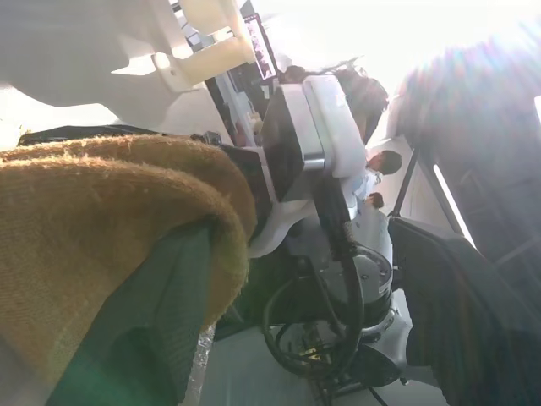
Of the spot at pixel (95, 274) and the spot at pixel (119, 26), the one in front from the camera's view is the spot at pixel (95, 274).
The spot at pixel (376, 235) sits 24.1 cm from the camera.
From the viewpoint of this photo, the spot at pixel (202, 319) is 8.8 cm away.
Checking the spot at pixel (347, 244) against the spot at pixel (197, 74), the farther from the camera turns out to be the spot at pixel (197, 74).
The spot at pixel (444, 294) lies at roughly 7.2 cm from the camera.
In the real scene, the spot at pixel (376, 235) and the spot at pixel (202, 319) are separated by 18.0 cm, point to point.
